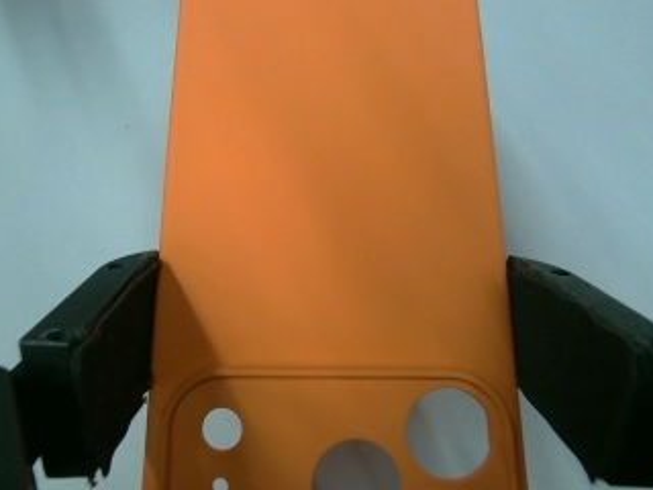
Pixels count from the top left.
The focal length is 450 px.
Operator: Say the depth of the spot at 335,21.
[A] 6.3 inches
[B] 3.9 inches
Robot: [B] 3.9 inches
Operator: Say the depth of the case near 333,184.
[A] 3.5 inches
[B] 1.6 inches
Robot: [A] 3.5 inches
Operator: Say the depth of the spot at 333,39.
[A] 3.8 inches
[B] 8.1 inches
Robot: [A] 3.8 inches
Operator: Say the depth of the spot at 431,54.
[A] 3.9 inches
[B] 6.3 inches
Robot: [A] 3.9 inches
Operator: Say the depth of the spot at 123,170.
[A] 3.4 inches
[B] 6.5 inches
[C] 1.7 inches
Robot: [B] 6.5 inches
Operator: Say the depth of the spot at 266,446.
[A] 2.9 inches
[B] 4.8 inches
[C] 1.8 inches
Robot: [A] 2.9 inches
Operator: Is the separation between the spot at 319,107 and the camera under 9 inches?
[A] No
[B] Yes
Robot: [B] Yes
